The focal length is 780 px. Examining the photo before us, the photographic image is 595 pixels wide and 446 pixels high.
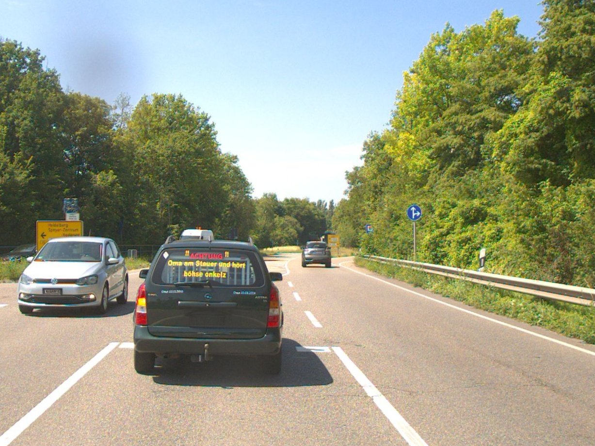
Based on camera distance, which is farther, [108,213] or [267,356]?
[108,213]

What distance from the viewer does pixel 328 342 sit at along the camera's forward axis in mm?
11623

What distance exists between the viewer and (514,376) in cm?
901

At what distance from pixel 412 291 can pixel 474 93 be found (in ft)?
55.7

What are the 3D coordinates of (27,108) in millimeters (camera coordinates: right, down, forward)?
(-18584, -7526, 52958)

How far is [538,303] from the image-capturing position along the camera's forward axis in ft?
49.2

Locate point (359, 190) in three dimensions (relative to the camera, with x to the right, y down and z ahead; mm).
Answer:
(5394, -2661, 69069)

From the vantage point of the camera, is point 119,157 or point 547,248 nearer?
point 547,248

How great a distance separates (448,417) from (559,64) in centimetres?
1849

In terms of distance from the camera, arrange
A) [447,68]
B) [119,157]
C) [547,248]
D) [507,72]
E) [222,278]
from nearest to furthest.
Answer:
[222,278], [547,248], [507,72], [447,68], [119,157]

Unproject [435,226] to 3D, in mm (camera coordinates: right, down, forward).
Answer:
(5644, 147, 32599)

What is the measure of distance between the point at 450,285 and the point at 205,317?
15398 millimetres

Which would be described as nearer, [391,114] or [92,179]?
[391,114]

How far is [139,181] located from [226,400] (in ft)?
218

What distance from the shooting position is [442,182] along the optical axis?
37625mm

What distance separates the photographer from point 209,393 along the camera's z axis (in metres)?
7.53

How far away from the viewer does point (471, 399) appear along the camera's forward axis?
7684 mm

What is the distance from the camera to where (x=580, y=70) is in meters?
25.0

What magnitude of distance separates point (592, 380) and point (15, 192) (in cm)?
4555

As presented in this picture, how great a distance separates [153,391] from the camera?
758 centimetres

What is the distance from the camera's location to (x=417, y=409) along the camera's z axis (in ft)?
23.7

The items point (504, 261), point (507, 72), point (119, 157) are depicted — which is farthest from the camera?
point (119, 157)

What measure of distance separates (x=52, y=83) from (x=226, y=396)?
5195 cm
